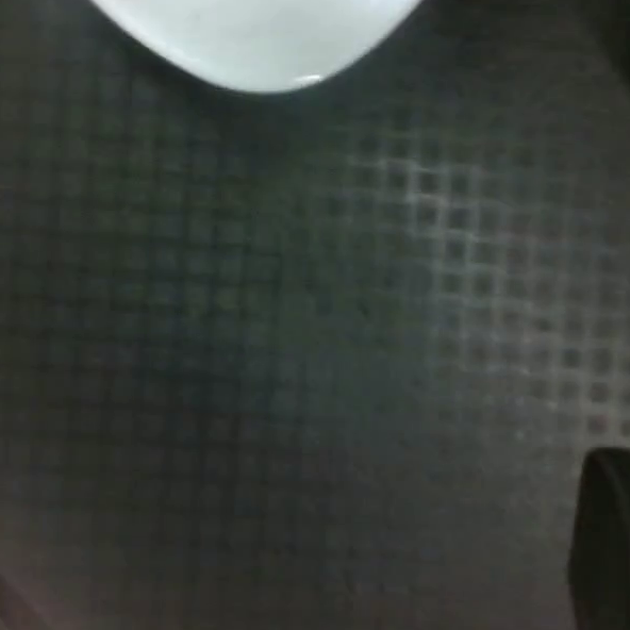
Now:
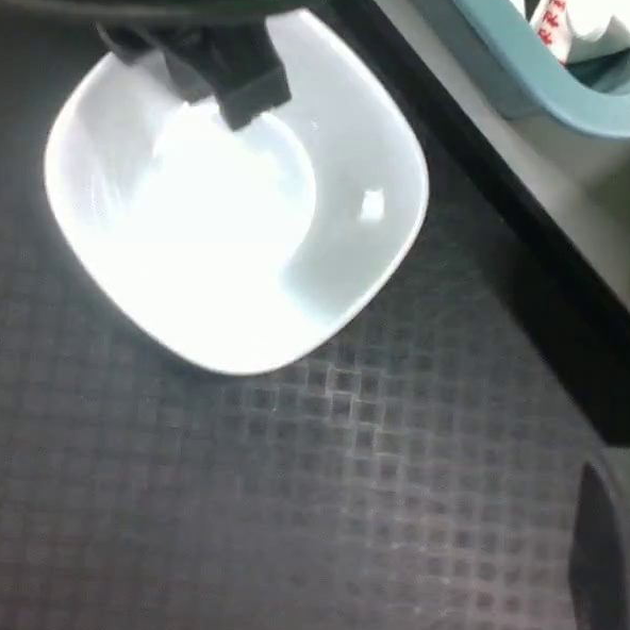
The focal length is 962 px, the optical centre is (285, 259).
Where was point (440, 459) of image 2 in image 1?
[543, 268]
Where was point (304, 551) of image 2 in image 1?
[389, 375]
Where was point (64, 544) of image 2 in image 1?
[120, 374]
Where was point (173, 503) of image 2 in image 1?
[239, 327]
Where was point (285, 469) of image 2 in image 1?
[364, 286]
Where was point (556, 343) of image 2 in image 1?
out of view
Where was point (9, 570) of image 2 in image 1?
[62, 404]
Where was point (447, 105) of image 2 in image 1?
out of view
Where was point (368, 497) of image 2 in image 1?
[461, 314]
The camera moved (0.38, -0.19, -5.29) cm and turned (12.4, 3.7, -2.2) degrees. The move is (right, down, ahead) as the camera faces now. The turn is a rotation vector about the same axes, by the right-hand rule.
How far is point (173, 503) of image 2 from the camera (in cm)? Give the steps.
Match in image 1: (239, 327)
Lens distortion: small
Corrected for the turn = (239, 327) rotated by (-12.4, -3.7, 2.2) degrees = (166, 541)
Disparity in y = 541 - 503 = 38 px
Pixels from centre = 541 - 259 = 282 px
Depth = (focal length · move down - pixels from centre · move ahead) / disparity = (962 · (-0.19) - 282 · (-5.29)) / 38 = (-182.78 - (-1491.78)) / 38 = 1309 / 38 = 34.4 cm
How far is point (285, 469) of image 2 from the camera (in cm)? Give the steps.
Match in image 1: (364, 286)
Lens distortion: small
Corrected for the turn = (364, 286) rotated by (-12.4, -3.7, 2.2) degrees = (298, 501)
Disparity in y = 501 - 469 = 32 px
Pixels from centre = 501 - 259 = 242 px
Depth = (focal length · move down - pixels from centre · move ahead) / disparity = (962 · (-0.19) - 242 · (-5.29)) / 32 = (-182.78 - (-1280.18)) / 32 = 1097.4 / 32 = 34.3 cm
